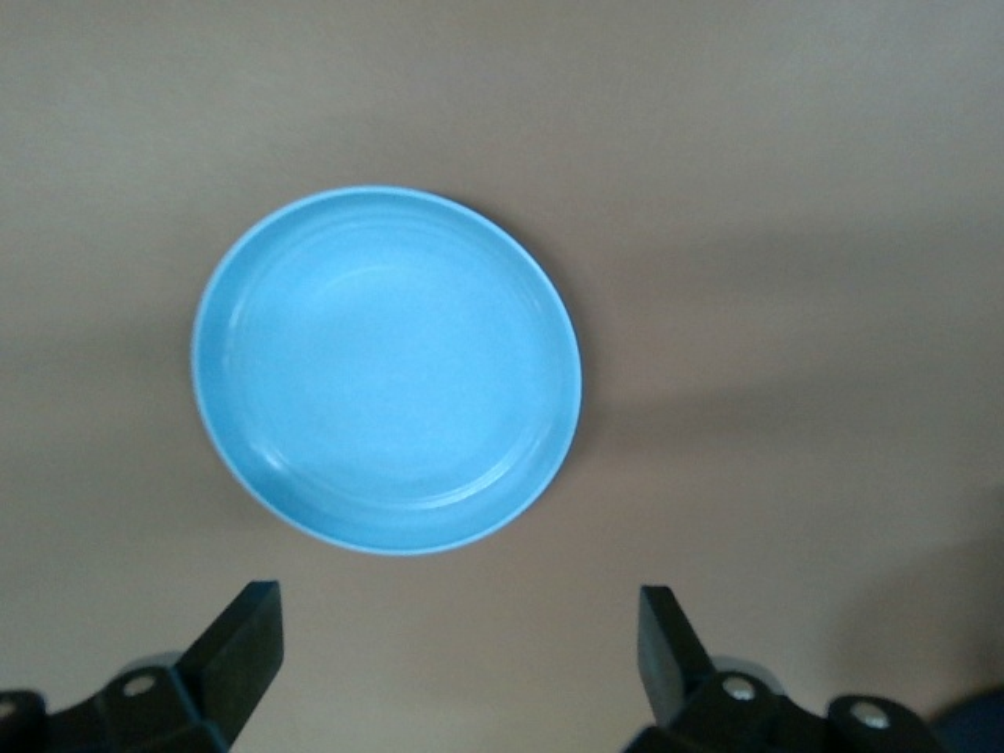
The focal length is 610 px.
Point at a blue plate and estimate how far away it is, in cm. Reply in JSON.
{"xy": [388, 372], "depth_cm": 32.6}
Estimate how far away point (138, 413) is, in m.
0.34
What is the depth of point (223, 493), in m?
0.36
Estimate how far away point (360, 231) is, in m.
0.30
